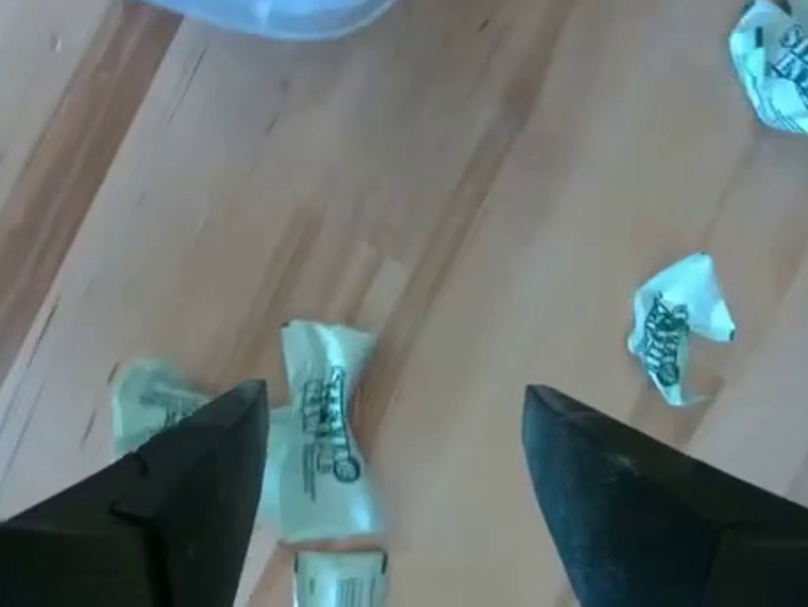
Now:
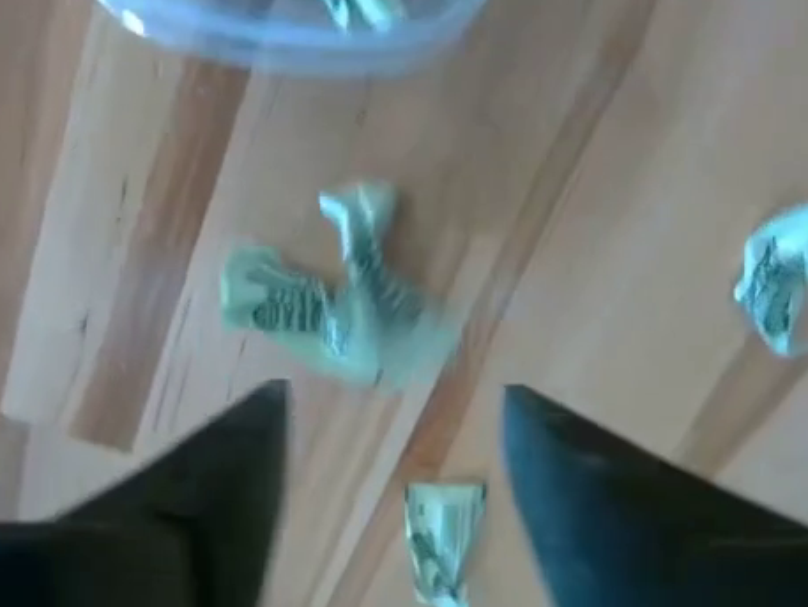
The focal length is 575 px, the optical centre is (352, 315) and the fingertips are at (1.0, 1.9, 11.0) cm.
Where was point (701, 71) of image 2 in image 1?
[588, 131]
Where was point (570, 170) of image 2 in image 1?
[475, 209]
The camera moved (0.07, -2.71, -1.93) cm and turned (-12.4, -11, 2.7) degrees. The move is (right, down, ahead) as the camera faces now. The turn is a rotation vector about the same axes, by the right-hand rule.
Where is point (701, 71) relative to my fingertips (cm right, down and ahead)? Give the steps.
In image 1: (588, 131)
Lens distortion: small
Corrected for the turn = (588, 131) rotated by (12.4, 11, -2.7) degrees = (752, -68)
Disparity in y = -68 - 71 = -139 px
Pixels from centre = -68 - 315 = -383 px
Depth = (focal length * move down - pixels from centre * move ahead) / disparity = (575 * (-2.71) - (-383) * (-1.93)) / (-139) = (-1558.25 - 739.19) / (-139) = -2297.44 / (-139) = 16.5 cm
Right of the camera: about 10.2 cm
Down from the camera: about -7.1 cm
Offset = (right, down, depth) - fingertips = (10.2, -7.1, 16.5) - (1.0, 1.9, 11.0) = (9.2, -9.0, 5.5) cm
Would the fingertips close on that exact spot? no
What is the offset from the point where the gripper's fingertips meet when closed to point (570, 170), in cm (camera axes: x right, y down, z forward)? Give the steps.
In image 1: (475, 209)
Lens distortion: small
Corrected for the turn = (475, 209) rotated by (12.4, 11, -2.7) degrees = (602, 51)
Disparity in y = 51 - 170 = -119 px
Pixels from centre = 51 - 315 = -264 px
Depth = (focal length * move down - pixels from centre * move ahead) / disparity = (575 * (-2.71) - (-264) * (-1.93)) / (-119) = (-1558.25 - 509.52) / (-119) = -2067.77 / (-119) = 17.4 cm
Right of the camera = (x - centre x) * depth / focal length = (570 - 352) * 17.4 / 575 = 6.6 cm
Down from the camera = (y - centre y) * depth / focal length = (170 - 315) * 17.4 / 575 = -4.4 cm
Offset = (right, down, depth) - fingertips = (6.6, -4.4, 17.4) - (1.0, 1.9, 11.0) = (5.6, -6.3, 6.4) cm
Would the fingertips close on that exact spot? no
